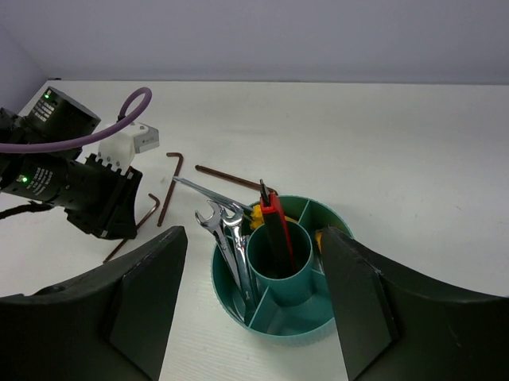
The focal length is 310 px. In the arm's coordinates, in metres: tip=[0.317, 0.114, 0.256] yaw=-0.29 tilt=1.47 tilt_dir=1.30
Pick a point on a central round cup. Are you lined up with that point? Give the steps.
Central round cup: at (278, 274)
Where the gripper would land if lowered straight down: (298, 331)
Gap right in the image ≈ -0.008 m
Gap up in the image ≈ 0.036 m
Image right, in the arm's axes = (cos(yaw), sin(yaw)) = (cos(-0.29), sin(-0.29)) = (0.958, -0.286)
Image up, in the arm's axes = (-sin(yaw), cos(yaw)) = (0.286, 0.958)
Move = gap right × image right + gap up × image up = -0.008 × (0.958, -0.286) + 0.036 × (0.286, 0.958) = (0.003, 0.037) m
Goal = tip + move = (0.317, 0.114) + (0.003, 0.037) = (0.320, 0.151) m
Length of the move = √(0.003² + 0.037²) = 0.037 m
Lined up (within 0.02 m)? 0.037 ≥ 0.02, so no
